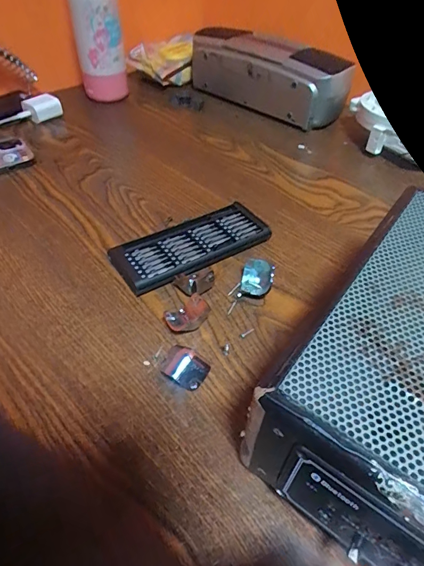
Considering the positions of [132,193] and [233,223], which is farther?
[132,193]

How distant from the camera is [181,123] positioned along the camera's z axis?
0.546 meters

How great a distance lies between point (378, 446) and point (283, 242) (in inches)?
10.24

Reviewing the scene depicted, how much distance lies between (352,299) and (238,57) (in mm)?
465

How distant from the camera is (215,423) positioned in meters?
0.270

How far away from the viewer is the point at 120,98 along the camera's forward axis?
567mm

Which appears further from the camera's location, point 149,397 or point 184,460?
point 149,397

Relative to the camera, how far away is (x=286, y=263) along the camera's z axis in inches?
14.94

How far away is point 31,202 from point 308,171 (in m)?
0.345

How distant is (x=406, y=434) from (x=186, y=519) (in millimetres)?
138

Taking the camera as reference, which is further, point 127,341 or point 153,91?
point 153,91

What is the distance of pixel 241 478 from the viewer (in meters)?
0.245

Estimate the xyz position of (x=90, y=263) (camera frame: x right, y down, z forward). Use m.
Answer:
(-0.118, -0.019, 0.375)

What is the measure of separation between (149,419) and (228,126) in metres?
0.437

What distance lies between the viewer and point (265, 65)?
53.8 cm

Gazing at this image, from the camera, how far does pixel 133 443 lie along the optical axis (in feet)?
0.851

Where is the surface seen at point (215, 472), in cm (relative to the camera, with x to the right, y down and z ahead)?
(0.2, 12.1, 24.7)

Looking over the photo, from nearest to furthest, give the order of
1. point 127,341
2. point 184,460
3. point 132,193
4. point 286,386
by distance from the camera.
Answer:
1. point 286,386
2. point 184,460
3. point 127,341
4. point 132,193

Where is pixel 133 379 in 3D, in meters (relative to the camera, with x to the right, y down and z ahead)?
(-0.059, 0.073, 0.292)

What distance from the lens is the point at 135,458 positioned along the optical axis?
0.831ft

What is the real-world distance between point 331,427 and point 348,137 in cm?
49.4

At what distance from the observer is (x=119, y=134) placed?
0.520 m

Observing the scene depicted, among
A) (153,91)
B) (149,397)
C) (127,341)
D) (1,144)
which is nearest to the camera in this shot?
(149,397)
